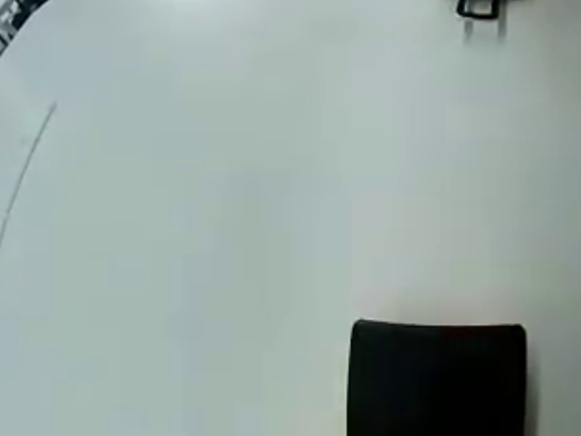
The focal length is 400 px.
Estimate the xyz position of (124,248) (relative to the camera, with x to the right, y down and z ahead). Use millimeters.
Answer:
(-92, 14, 208)

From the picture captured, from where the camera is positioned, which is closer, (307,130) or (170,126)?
(307,130)

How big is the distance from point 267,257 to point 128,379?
9.4cm

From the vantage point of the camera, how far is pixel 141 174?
0.741 ft

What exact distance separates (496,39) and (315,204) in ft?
0.413

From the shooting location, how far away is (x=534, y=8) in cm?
17.6

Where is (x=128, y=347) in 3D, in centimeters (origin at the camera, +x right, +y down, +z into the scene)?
(-8.4, 5.9, 18.3)

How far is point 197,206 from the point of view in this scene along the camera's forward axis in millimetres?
197

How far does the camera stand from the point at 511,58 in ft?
0.545

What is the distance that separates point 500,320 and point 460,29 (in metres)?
0.153

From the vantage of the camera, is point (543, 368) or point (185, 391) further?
point (185, 391)

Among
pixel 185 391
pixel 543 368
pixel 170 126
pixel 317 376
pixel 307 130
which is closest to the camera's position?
pixel 543 368

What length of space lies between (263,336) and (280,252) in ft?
0.114

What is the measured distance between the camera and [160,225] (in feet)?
0.665

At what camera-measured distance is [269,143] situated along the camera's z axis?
0.640 feet

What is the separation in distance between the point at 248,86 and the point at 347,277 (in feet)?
0.417

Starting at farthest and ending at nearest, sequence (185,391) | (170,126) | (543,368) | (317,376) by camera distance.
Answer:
1. (170,126)
2. (185,391)
3. (317,376)
4. (543,368)

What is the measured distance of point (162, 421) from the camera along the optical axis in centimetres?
16.1

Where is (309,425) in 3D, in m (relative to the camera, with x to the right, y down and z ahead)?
(0.003, 0.075, 0.135)

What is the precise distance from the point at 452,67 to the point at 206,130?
0.431 ft

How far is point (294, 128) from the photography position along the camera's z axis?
0.634 feet

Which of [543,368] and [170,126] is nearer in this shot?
[543,368]

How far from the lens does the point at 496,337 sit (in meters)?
0.090
